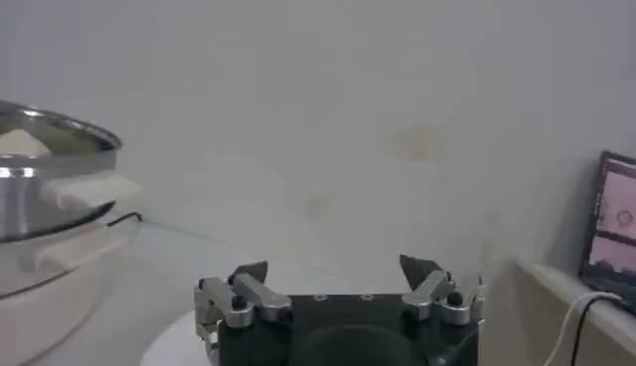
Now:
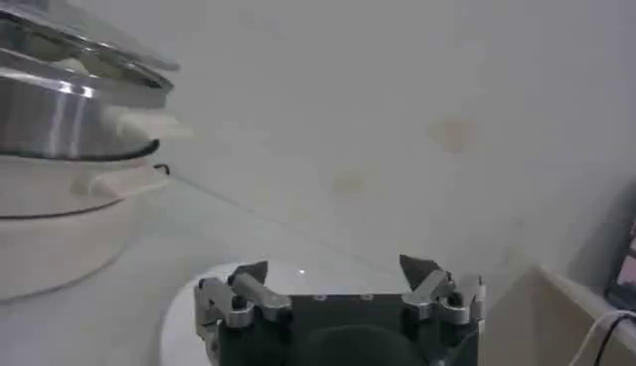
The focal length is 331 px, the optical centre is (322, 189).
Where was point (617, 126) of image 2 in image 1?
[563, 114]
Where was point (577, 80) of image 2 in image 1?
[519, 76]
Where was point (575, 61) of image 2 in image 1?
[514, 59]
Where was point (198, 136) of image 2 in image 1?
[164, 180]
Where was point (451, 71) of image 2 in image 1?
[399, 83]
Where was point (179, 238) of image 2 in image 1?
[152, 287]
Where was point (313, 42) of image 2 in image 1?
[263, 74]
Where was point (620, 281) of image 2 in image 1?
[592, 262]
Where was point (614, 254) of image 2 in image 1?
[583, 236]
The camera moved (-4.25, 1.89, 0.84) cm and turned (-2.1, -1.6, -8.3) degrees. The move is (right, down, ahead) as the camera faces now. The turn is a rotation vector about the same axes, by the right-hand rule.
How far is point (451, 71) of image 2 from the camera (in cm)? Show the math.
Same point in image 1: (399, 83)
Lens distortion: small
With the camera's turn undone = (399, 83) rotated by (2.1, 1.6, 8.3) degrees = (425, 82)
Disparity in x = 425 - 451 = -26 px
Pixels from centre = 425 - 322 = 103 px
Depth = (focal length * move right - pixels from centre * move ahead) / disparity = (331 * (-4.25) - 103 * 0.84) / (-26) = (-1406.75 - 86.52) / (-26) = -1493.27 / (-26) = 57.4 cm
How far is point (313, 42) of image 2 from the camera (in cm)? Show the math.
Same point in image 1: (263, 74)
Lens distortion: small
With the camera's turn undone = (263, 74) rotated by (2.1, 1.6, 8.3) degrees = (290, 54)
Disparity in x = 290 - 313 = -23 px
Pixels from centre = 290 - 322 = -32 px
Depth = (focal length * move right - pixels from centre * move ahead) / disparity = (331 * (-4.25) - (-32) * 0.84) / (-23) = (-1406.75 - (-26.88)) / (-23) = -1379.87 / (-23) = 60.0 cm
